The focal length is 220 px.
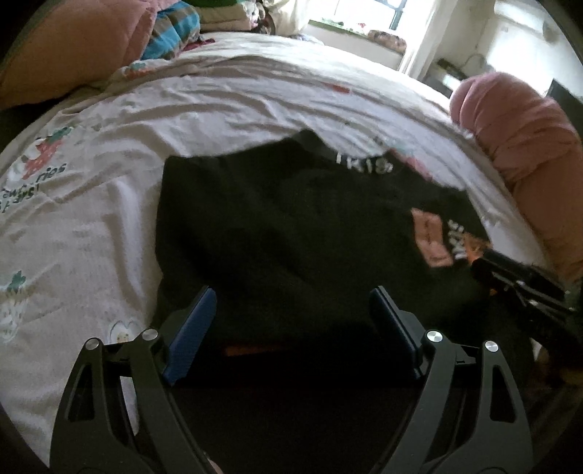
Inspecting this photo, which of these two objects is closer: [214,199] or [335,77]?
[214,199]

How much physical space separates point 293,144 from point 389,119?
30.3cm

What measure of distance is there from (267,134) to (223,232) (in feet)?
0.522

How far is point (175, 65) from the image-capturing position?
31.2 cm

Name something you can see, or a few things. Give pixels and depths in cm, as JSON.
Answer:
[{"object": "small black garment", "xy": [277, 226], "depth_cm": 15.8}]

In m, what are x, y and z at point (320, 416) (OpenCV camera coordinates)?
(0.016, 0.102, 0.093)

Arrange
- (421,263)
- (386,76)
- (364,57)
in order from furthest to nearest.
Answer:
(364,57) > (386,76) > (421,263)

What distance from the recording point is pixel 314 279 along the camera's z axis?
0.442 feet

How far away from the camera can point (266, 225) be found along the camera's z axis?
156mm

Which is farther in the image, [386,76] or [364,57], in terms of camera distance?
[364,57]

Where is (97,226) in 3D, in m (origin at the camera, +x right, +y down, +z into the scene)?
(-0.162, -0.005, 0.136)

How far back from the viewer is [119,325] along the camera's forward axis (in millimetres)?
104

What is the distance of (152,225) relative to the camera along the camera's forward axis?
0.501 ft

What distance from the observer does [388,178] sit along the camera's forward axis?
0.823 ft

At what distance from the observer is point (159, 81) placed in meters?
0.297

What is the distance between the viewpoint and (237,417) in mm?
85

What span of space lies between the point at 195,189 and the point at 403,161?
0.890 feet

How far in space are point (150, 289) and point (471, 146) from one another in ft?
2.429
